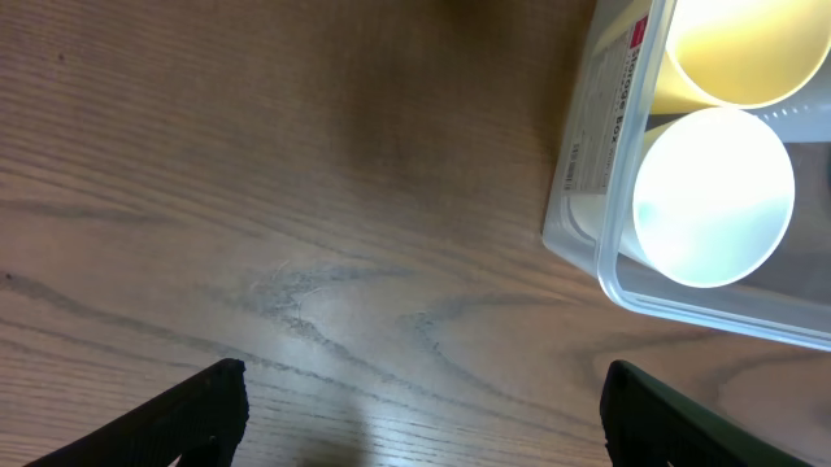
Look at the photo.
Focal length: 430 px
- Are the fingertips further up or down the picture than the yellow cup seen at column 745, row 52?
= down
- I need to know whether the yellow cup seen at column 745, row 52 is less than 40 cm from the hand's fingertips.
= yes
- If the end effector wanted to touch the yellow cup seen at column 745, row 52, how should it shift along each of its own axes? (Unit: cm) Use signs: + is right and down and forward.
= (15.4, -6.4, 14.5)
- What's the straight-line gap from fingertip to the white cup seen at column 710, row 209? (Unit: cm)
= 16.9
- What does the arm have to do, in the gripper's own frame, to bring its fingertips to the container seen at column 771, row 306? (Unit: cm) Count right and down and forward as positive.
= (24.6, 9.9, 17.1)
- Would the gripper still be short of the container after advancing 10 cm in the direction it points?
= yes
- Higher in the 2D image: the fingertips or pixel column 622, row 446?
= the fingertips
